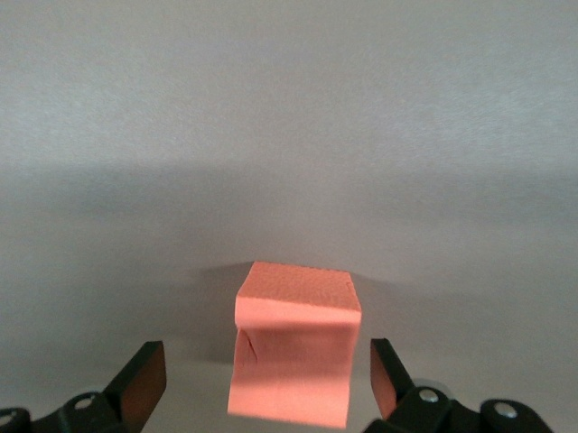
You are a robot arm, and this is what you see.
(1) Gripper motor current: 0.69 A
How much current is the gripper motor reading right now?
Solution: The gripper motor current reads 0.69 A.
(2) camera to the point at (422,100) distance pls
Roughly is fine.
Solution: 192 mm
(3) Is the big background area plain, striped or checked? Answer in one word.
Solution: Plain
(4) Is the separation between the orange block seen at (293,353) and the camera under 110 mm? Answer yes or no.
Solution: No
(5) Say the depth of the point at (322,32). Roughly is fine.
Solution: 188 mm
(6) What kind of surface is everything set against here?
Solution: A smooth, plain grey surface
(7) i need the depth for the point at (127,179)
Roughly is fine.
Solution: 205 mm
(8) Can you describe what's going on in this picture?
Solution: A salmon-coloured block sits on a plain grey surface, between two black gripper fingers with reddish inner pads. The fingers are open on either side of it, and soft shadows fall across the scene. Nothing else is in view.
